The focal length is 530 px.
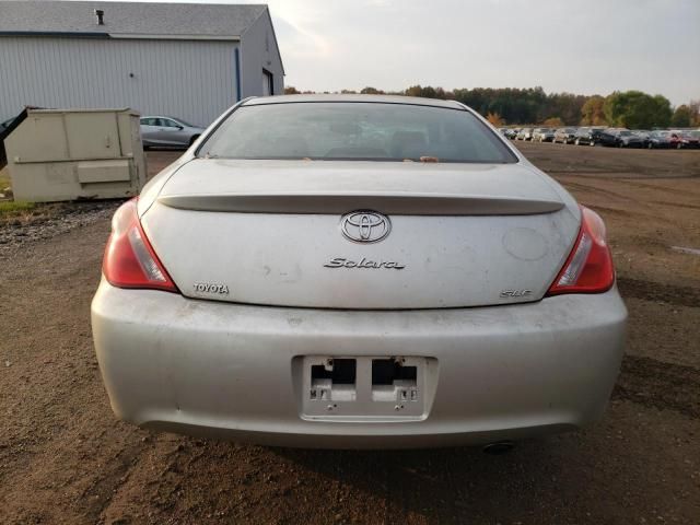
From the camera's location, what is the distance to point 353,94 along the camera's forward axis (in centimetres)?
303

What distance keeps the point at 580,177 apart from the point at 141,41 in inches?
776

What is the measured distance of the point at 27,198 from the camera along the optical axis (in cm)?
786

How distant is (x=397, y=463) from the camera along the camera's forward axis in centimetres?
213

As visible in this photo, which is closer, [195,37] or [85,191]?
[85,191]

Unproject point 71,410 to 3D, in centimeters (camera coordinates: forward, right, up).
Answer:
(244, -127, -68)

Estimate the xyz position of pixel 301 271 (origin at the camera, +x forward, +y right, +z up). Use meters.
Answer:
(1.54, -0.14, -0.03)

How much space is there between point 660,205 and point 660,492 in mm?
8679

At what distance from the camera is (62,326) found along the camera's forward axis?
3398 mm

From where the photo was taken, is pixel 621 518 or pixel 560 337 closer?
pixel 560 337

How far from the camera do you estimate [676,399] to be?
2631mm

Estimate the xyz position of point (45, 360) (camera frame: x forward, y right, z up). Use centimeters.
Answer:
(293, -167, -54)

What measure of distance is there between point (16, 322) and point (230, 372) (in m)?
2.67

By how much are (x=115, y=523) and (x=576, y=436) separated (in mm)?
1861

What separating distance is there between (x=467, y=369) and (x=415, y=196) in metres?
0.53

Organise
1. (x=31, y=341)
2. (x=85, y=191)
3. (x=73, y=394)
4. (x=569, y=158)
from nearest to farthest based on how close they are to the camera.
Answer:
(x=73, y=394) → (x=31, y=341) → (x=85, y=191) → (x=569, y=158)

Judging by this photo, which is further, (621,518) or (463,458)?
(463,458)

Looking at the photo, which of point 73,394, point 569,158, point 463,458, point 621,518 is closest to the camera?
point 621,518

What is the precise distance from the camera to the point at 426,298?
1540 millimetres

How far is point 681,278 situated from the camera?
15.1 ft

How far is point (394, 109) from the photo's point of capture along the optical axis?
2682 mm

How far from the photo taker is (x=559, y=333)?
1.54 metres

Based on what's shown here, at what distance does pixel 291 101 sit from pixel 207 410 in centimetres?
177
